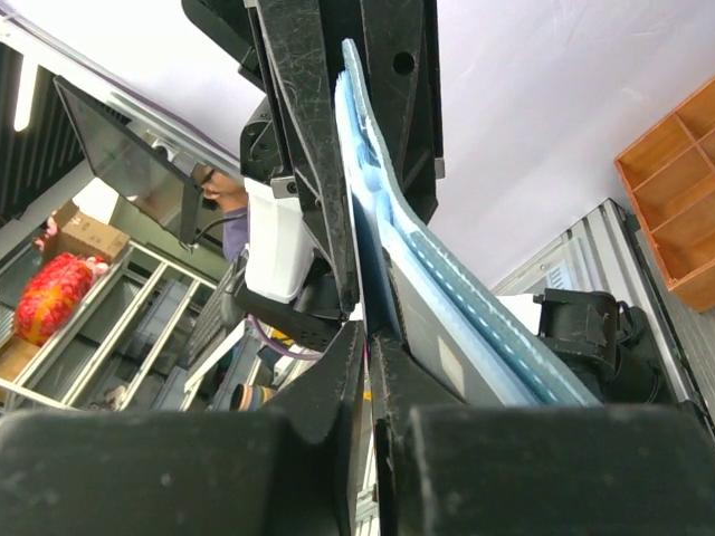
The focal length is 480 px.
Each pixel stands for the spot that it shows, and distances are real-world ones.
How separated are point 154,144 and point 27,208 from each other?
13.739ft

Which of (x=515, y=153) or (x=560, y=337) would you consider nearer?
(x=560, y=337)

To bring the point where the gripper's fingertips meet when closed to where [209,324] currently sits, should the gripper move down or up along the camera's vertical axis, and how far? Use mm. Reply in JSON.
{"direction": "down", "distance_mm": 77}

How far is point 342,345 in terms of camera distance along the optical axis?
0.391ft

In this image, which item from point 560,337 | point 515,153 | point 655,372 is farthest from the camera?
point 515,153

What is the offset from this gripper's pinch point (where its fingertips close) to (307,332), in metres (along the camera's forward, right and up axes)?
(0.361, -0.054, -0.048)

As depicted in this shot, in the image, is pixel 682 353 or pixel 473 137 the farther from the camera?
pixel 473 137

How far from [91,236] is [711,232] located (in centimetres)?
426.0

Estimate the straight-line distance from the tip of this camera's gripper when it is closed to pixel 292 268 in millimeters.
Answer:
320

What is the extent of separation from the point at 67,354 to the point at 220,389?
1.15m

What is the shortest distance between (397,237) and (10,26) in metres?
0.77

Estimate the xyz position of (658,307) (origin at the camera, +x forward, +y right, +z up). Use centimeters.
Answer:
(53.3, 34.2, -4.5)

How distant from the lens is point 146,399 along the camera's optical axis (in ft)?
12.14

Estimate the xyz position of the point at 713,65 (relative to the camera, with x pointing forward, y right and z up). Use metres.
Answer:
(0.553, 0.421, 0.240)

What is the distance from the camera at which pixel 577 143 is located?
0.65 m

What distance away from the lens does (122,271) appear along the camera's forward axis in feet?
13.55

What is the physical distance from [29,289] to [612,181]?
387.3 centimetres

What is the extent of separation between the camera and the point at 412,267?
0.10 m

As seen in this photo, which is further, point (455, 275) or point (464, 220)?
point (464, 220)

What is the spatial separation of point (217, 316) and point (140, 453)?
792mm

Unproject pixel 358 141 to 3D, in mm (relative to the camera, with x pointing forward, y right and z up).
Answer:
(115, 0, 30)

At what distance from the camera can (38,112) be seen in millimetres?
3623

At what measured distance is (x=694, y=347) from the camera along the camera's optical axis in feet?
1.49

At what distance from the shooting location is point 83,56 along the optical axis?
26.52 inches

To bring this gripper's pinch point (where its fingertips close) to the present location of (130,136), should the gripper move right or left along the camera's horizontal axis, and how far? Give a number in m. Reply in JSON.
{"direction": "left", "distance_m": 0.270}

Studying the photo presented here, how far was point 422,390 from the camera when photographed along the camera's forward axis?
3.52 inches

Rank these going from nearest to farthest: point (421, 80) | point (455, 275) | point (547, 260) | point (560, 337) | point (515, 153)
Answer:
point (455, 275) < point (421, 80) < point (560, 337) < point (515, 153) < point (547, 260)
